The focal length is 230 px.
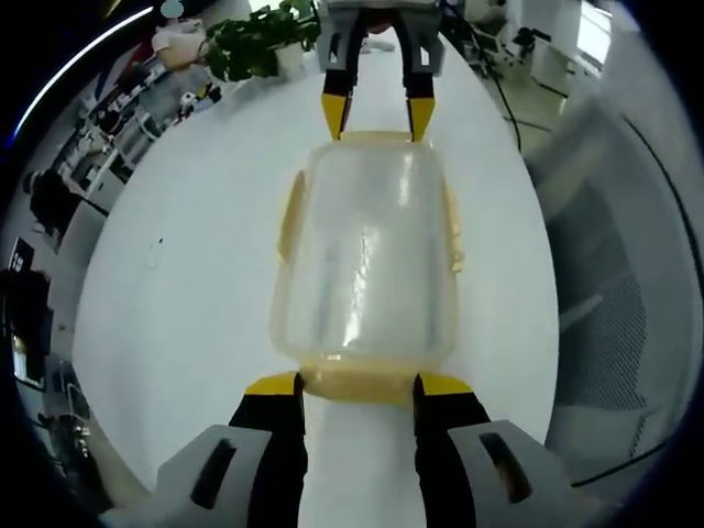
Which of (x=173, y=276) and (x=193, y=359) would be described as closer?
(x=193, y=359)

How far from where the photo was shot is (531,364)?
0.165m

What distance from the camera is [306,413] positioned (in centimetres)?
18.2

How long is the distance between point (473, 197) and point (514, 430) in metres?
0.256

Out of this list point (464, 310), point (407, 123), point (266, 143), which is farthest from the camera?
point (266, 143)

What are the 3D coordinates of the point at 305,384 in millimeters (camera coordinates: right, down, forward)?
(-28, 64, 111)

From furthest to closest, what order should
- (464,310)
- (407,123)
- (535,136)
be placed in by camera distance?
(535,136) > (407,123) > (464,310)

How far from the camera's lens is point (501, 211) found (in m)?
0.234

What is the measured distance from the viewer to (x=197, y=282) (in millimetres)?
260

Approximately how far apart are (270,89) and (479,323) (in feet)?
2.379

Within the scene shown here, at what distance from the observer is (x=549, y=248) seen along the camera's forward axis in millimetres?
206

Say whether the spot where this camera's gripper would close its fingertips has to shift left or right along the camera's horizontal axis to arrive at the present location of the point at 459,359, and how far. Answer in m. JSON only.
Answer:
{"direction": "right", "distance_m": 0.093}

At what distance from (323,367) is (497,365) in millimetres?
163

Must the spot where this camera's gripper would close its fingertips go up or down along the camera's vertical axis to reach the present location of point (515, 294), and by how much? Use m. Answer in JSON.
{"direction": "up", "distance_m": 0.021}

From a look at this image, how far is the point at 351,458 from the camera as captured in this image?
159mm

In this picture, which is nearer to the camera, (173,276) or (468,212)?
(468,212)

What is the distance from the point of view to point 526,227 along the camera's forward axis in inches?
8.68

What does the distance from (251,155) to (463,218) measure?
13.93 inches

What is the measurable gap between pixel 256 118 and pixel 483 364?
0.593m

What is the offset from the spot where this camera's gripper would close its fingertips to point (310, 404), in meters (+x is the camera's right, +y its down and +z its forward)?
(-0.041, 0.078, 0.061)

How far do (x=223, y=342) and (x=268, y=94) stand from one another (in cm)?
61.2

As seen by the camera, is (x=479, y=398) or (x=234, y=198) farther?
(x=234, y=198)

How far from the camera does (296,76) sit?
472 millimetres

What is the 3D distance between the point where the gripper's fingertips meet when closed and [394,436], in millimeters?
113

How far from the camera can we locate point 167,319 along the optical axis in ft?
0.807

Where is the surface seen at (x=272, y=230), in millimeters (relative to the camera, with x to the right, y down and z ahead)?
(-104, -42, 270)

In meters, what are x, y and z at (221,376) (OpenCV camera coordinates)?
(-0.151, 0.124, 0.206)
